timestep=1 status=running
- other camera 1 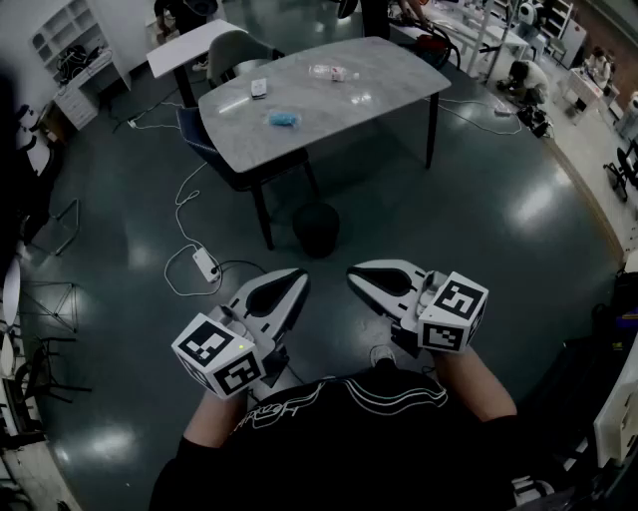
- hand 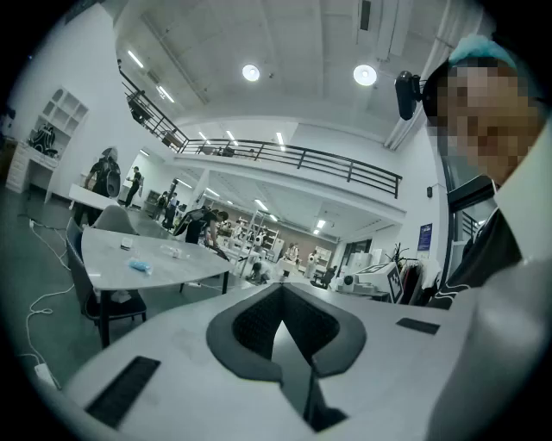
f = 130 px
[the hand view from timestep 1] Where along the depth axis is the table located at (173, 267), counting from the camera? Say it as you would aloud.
Two feet.

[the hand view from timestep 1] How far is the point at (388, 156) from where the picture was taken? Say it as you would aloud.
Nine feet.

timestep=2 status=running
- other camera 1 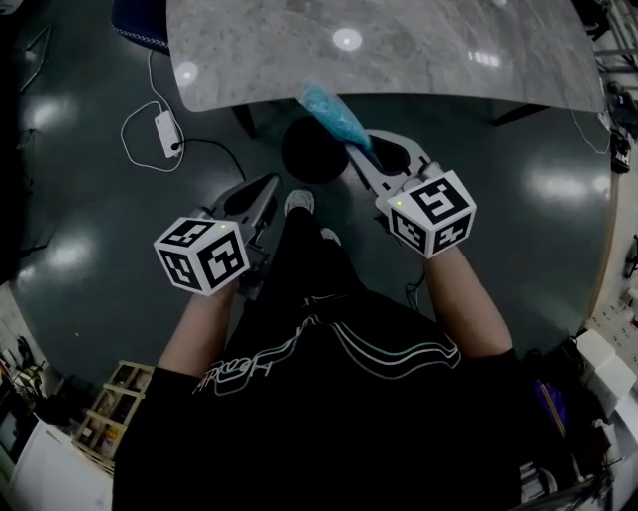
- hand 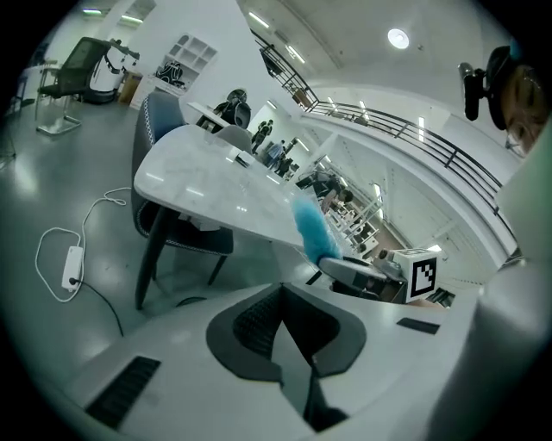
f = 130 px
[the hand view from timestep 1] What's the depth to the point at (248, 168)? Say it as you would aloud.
Eleven feet.

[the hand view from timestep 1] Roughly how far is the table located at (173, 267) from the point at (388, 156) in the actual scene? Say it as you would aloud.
Sixteen feet.

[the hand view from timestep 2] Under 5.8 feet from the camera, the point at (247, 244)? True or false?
True.

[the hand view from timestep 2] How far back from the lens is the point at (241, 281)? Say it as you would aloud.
Three feet.

